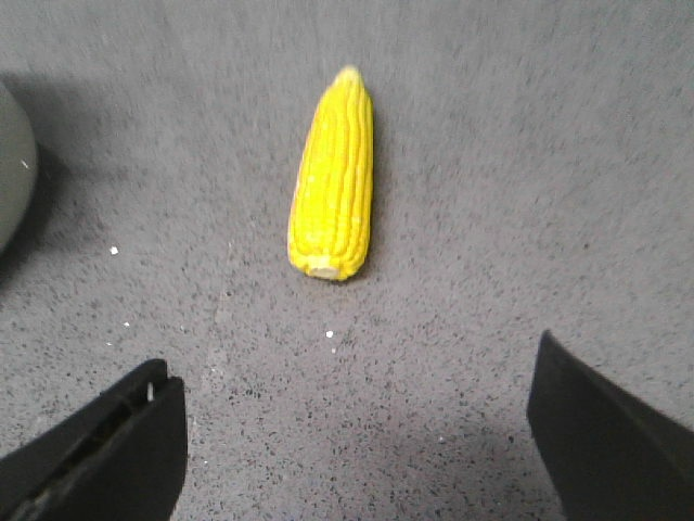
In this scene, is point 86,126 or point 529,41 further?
point 529,41

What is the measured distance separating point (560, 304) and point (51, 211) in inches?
14.00

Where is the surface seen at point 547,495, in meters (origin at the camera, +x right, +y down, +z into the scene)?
(0.105, 0.128, 0.278)

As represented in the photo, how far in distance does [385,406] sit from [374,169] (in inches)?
6.90

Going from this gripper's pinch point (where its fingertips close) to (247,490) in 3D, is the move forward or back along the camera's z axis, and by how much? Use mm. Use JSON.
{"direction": "forward", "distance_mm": 169}

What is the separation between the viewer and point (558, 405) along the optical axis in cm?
10.2

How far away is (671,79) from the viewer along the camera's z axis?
434mm

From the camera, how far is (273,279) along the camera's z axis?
0.352 meters

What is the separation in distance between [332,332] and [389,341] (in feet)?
0.117

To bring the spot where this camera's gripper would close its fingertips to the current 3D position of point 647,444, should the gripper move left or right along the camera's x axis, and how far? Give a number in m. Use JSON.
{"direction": "right", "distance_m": 0.040}

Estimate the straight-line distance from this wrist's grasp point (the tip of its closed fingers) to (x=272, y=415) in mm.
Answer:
204

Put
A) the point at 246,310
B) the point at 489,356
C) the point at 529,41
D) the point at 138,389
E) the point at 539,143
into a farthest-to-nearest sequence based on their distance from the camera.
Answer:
the point at 529,41 → the point at 539,143 → the point at 246,310 → the point at 489,356 → the point at 138,389

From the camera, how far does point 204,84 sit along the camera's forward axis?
0.456m

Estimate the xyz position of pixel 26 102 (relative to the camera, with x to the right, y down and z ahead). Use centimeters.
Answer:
(-26.6, -12.2, 45.2)

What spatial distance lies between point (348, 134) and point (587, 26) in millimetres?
266

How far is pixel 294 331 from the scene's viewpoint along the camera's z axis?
33.2cm

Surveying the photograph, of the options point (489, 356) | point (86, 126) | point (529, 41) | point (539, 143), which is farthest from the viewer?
point (529, 41)

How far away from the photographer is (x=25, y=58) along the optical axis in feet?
1.586

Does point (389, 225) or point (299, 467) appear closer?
point (299, 467)

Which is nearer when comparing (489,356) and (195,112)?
(489,356)

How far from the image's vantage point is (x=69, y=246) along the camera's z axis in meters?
0.372

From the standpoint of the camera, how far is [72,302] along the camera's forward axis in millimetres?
349

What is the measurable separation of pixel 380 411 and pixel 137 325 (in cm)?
16.1

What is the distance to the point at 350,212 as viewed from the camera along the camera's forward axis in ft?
1.076

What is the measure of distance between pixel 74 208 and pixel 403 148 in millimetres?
247

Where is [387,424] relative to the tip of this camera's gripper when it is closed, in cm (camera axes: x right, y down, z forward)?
(2.2, 6.7, 18.3)

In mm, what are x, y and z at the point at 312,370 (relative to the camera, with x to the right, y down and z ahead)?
(-18, 73, 318)
